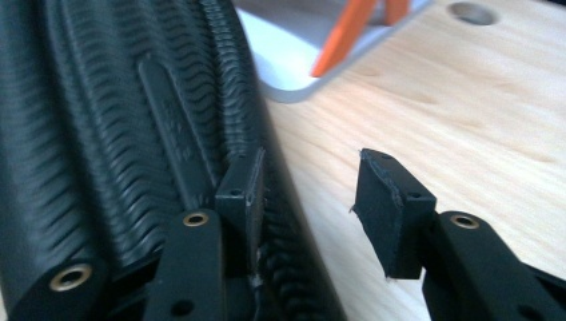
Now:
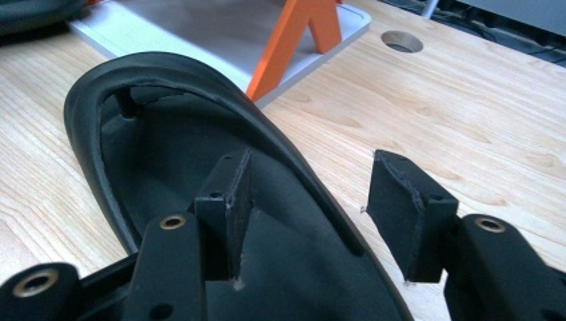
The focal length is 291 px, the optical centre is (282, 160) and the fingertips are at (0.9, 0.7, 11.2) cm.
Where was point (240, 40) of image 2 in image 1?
[305, 12]
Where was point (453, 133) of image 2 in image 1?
[539, 112]
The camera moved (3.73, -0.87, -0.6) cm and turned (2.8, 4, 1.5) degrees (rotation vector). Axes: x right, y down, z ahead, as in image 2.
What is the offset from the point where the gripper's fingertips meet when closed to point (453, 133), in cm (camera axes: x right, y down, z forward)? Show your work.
Match in image 1: (539, 112)
Lens distortion: small
With the camera's turn undone = (539, 112) rotated by (-2.8, -4, -1.5) degrees = (502, 123)
Shift in x = 502 - 453 = 49 px
Pixels from centre = 502 - 282 = 220 px
Depth = (focal length * move right - pixels from centre * move ahead) / shift = (291 * 3.73 - 220 * (-0.6)) / 49 = (1085.43 - (-132)) / 49 = 1217.43 / 49 = 24.8 cm
Right of the camera = (x - centre x) * depth / focal length = (453 - 282) * 24.8 / 291 = 14.6 cm
Down from the camera = (y - centre y) * depth / focal length = (133 - 160) * 24.8 / 291 = -2.3 cm
From the fingertips = (right, down, depth) - fingertips = (14.6, -2.3, 24.8) - (0.9, 0.7, 11.2) = (13.7, -3.0, 13.6) cm
Is that point where the fingertips would close? no
